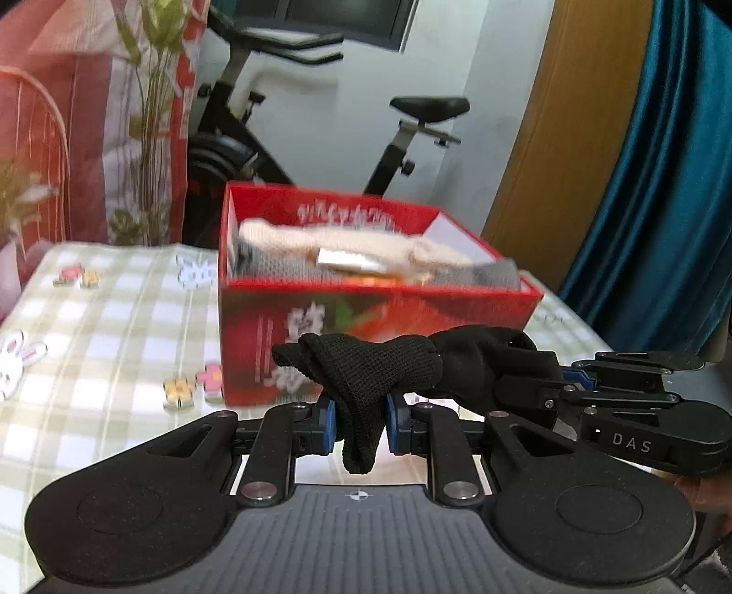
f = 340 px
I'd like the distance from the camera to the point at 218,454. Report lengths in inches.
2.9 inches.
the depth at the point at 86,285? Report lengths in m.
0.346 metres.
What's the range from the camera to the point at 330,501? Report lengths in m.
0.058 metres.
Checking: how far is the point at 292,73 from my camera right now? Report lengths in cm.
105.2 centimetres.
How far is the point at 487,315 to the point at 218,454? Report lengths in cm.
28.5 centimetres.
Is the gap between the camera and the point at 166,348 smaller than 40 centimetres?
Yes.
